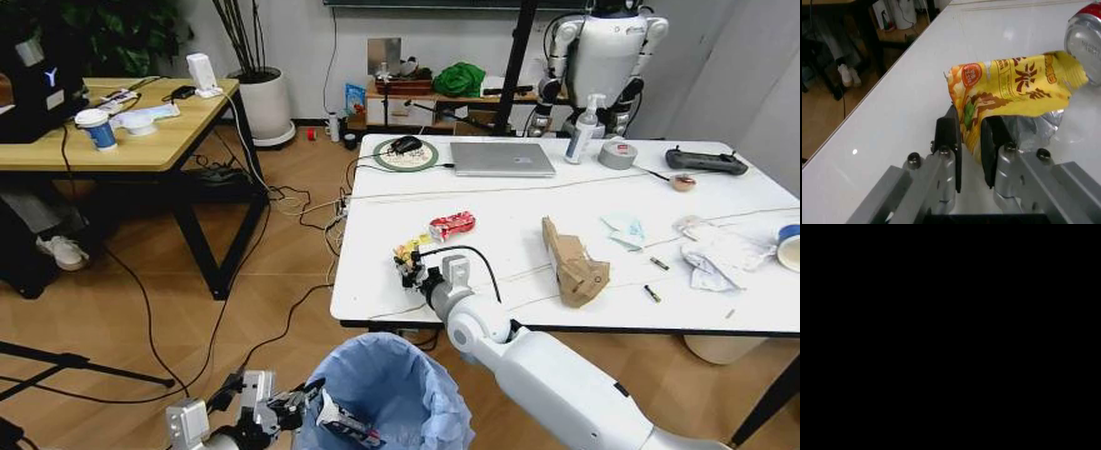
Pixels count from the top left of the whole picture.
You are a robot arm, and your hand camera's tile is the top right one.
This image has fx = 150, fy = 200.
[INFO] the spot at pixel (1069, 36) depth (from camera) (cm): 13.8
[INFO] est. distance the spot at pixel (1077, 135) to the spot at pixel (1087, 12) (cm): 7.5
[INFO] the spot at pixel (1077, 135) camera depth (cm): 11.8
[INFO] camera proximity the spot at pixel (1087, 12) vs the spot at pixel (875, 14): spot at pixel (1087, 12)
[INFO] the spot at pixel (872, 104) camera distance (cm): 17.7
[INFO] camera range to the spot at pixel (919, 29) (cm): 220.7
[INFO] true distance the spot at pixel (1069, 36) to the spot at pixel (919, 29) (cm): 231.2
